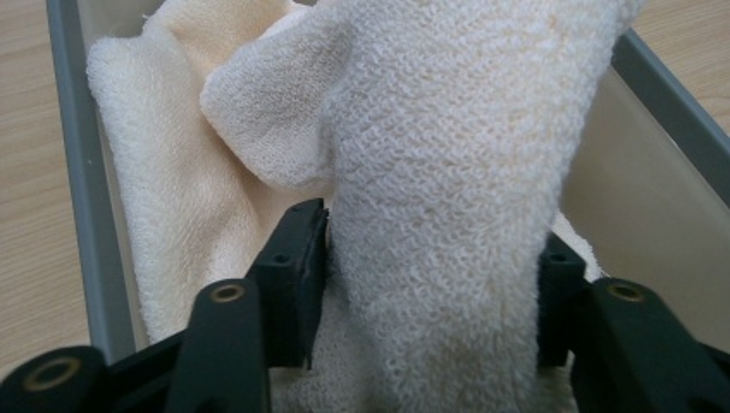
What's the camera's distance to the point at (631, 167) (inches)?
5.8 in
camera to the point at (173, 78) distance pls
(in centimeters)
13.7 cm
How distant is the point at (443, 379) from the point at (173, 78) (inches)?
5.3 in
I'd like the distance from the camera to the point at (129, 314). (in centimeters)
10.2 cm
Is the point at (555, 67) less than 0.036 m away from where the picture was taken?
no
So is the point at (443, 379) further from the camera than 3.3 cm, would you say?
yes
